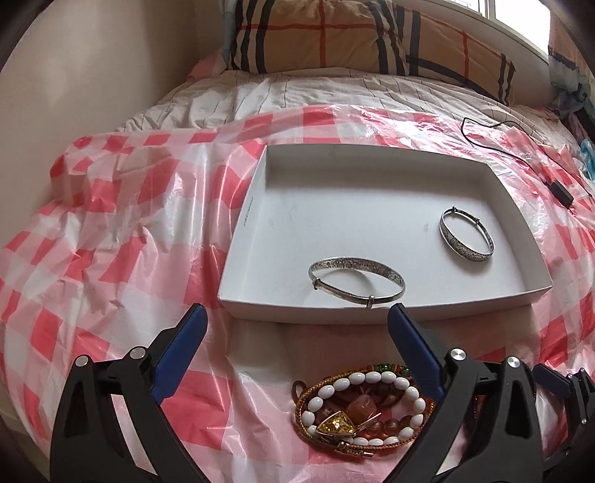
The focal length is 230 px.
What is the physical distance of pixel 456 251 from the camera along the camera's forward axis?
17.8 cm

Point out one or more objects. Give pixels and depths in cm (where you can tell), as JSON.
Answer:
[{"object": "window", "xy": [521, 14]}, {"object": "bed", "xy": [334, 93], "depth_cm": 49.4}, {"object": "checked plastic sheet", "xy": [111, 230], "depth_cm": 22.0}]

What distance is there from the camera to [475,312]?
13.1 cm

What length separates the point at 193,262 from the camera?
0.628ft

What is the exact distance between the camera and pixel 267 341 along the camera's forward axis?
5.85 inches

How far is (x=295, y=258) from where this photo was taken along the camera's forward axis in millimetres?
189

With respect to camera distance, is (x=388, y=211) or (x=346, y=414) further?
(x=388, y=211)

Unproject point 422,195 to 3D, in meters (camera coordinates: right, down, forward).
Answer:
(0.139, -0.051, 0.222)

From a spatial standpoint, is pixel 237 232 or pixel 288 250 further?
pixel 288 250

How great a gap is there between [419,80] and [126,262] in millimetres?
843

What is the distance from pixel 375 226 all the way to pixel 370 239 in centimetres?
1.7

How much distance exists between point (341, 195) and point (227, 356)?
0.182 meters

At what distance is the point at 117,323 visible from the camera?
13.5cm

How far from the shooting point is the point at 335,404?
0.365ft

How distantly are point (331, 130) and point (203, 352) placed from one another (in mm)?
356

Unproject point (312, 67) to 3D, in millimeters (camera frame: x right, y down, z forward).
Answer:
(57, -596, 618)

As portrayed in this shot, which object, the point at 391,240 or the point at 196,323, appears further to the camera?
the point at 391,240

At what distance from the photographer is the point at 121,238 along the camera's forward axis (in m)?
0.207
